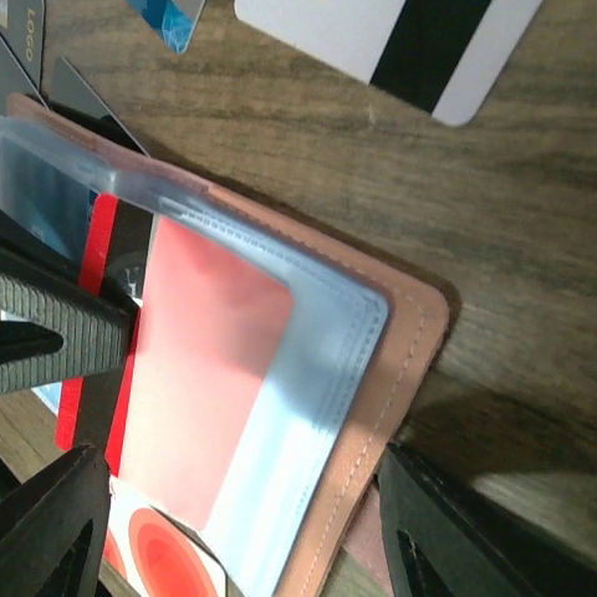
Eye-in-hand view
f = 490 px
If a hand at the photo's centre reaches for the black card at (x=18, y=19), does it go right or left? Answer in JSON.

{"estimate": "left"}

Tapping the black card at (x=18, y=19) on its left side as the camera sees it: will that move the black card at (x=18, y=19) away from the blue card at (x=174, y=19)? Answer in JSON.

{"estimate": "no"}

Should a centred tool travel towards or away from the left side of the frame to grab the blue card at (x=174, y=19)? Answer in JSON.

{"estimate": "towards"}

